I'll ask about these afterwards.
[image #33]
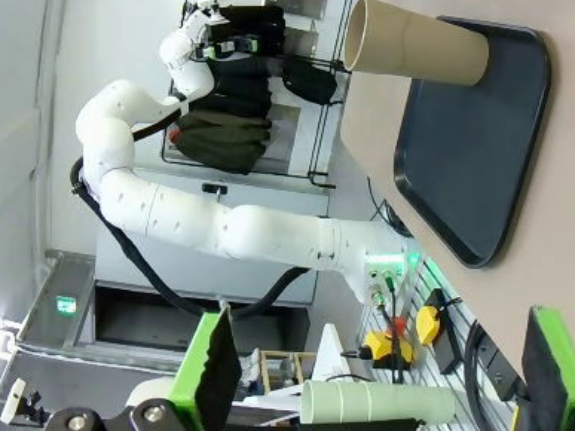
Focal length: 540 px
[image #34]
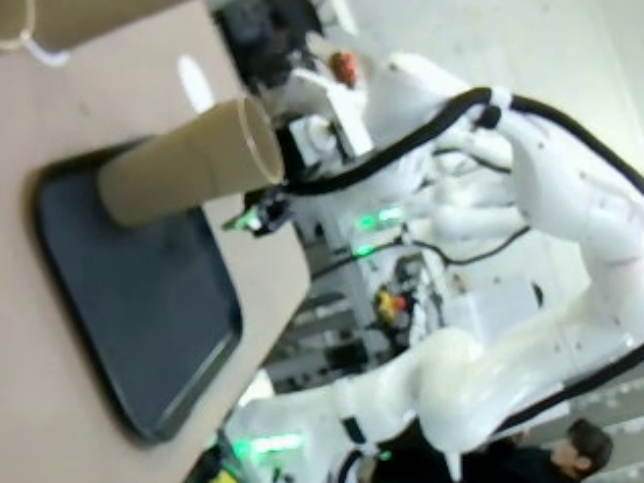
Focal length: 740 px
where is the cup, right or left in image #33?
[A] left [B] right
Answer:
B
